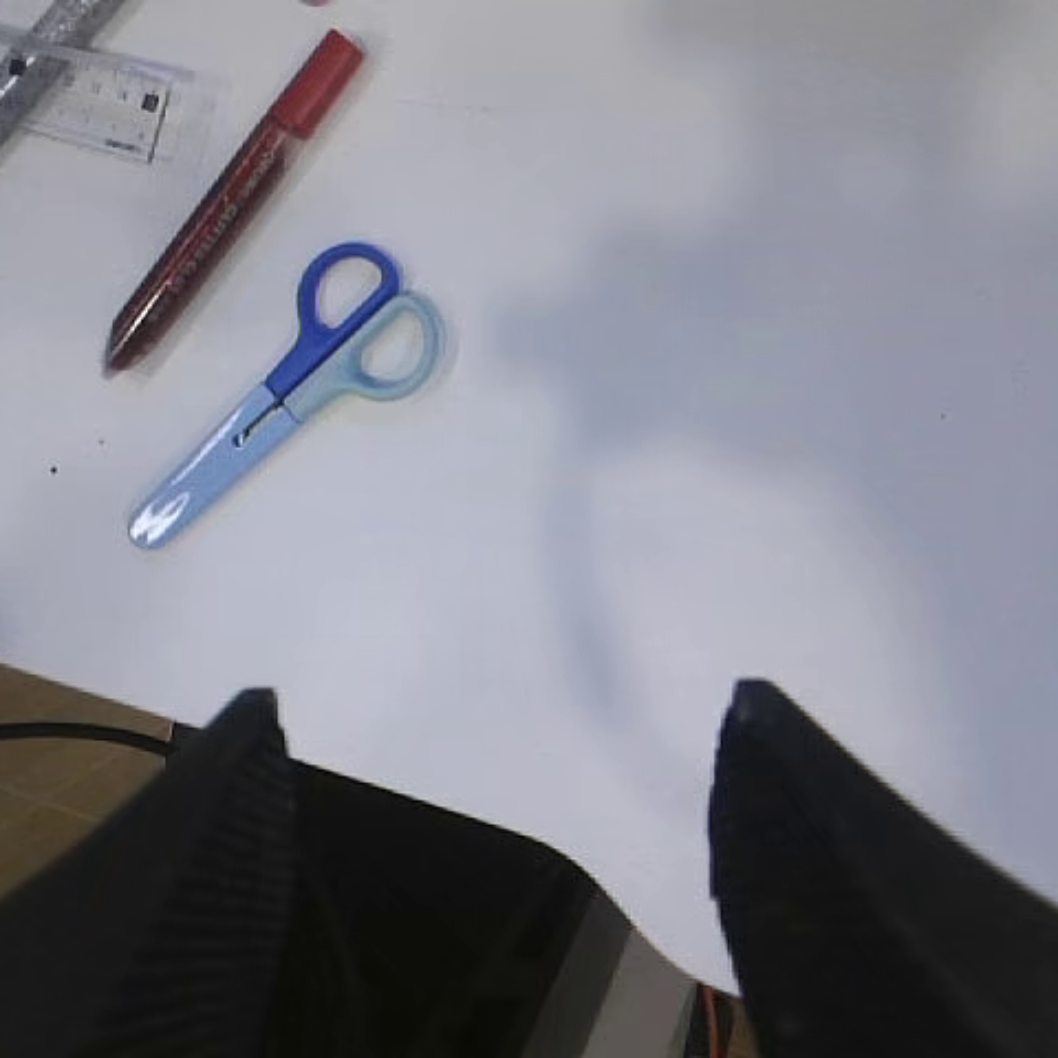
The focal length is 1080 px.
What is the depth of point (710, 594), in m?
0.315
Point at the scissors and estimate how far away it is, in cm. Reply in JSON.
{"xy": [320, 369], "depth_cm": 33.4}
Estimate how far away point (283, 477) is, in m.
0.346
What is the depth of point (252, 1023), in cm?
10.4
